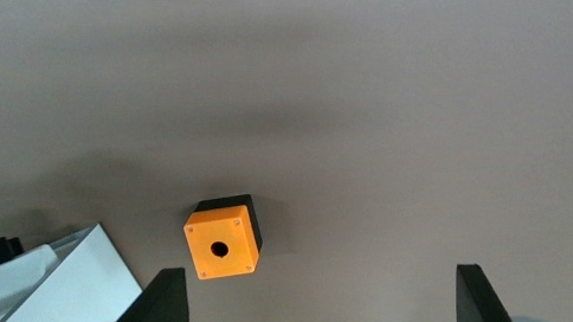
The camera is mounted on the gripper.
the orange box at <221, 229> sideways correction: left by 14.2 centimetres
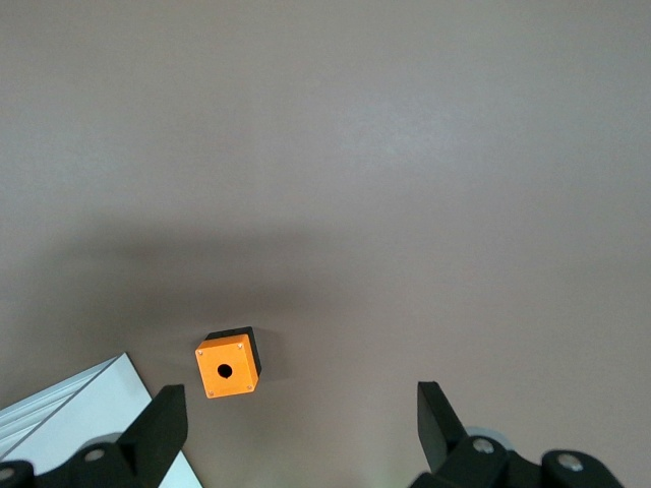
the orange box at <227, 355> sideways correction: left by 12.9 centimetres
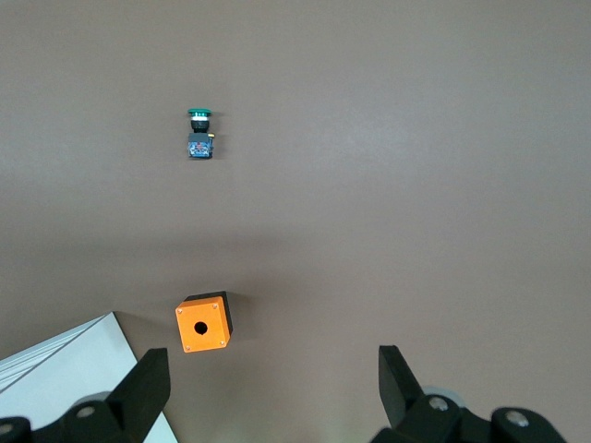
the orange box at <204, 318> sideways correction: left by 13.6 centimetres
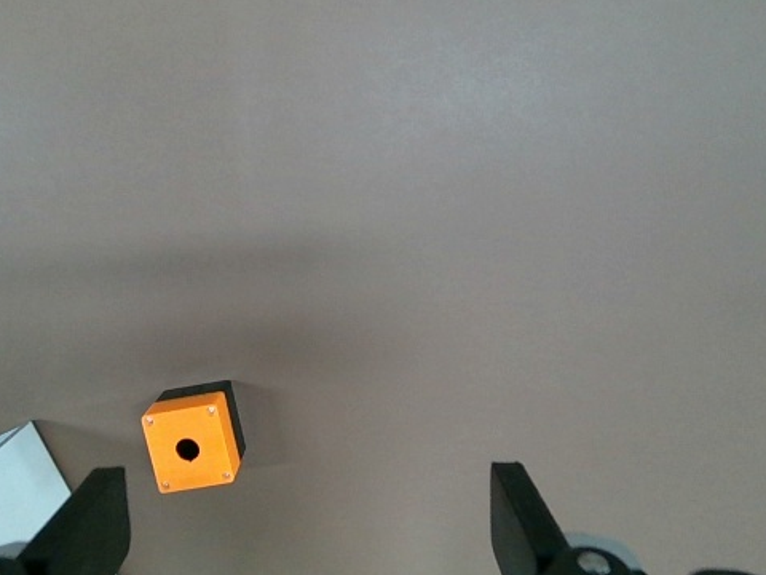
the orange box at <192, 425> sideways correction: left by 12.8 centimetres
